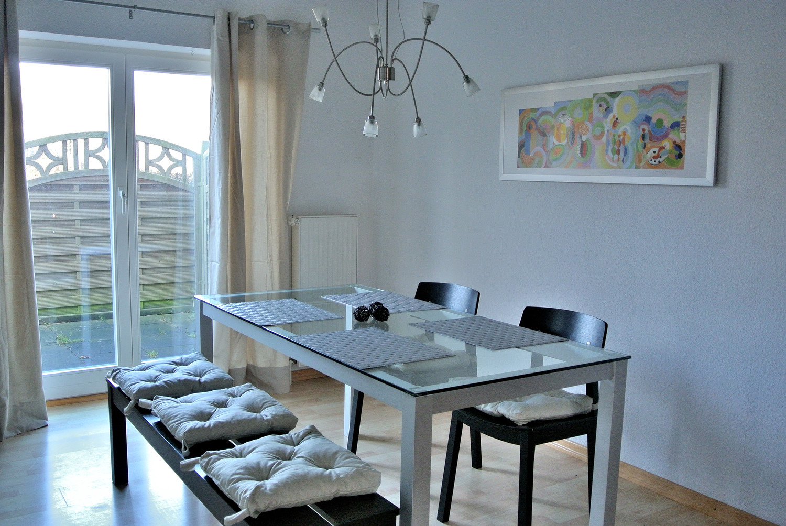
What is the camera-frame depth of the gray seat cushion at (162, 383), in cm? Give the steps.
Edge pixels: (123, 411), (233, 381)
Actual span across the line of sight: about 45.3 cm
Span in the image = sqrt((233 - 123)^2 + (411 - 381)^2) = 114 px
Focal length: about 740 px
Depth = focal length * actual span / span in the image = 740 * 45.3 / 114 = 294.1 cm
